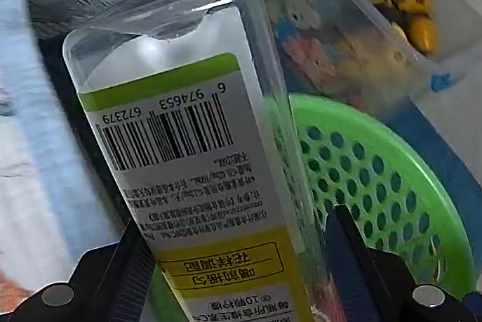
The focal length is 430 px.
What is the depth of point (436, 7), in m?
0.795
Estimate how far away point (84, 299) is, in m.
0.074
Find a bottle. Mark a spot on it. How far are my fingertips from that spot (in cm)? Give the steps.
Where the fingertips would meet: at (238, 218), depth ≈ 13.1 cm
Bottle: at (176, 76), depth ≈ 8.6 cm
Forward = object depth − fingertip depth = 8.6 − 13.1 = -4.5 cm
Right of the fingertips ≈ -1.2 cm
Down from the fingertips ≈ -4.1 cm
Distance = √(forward² + right² + down²) = √((-4.5)² + (-1.2)² + (-4.1)²) = 6.2 cm
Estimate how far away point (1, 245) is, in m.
0.213
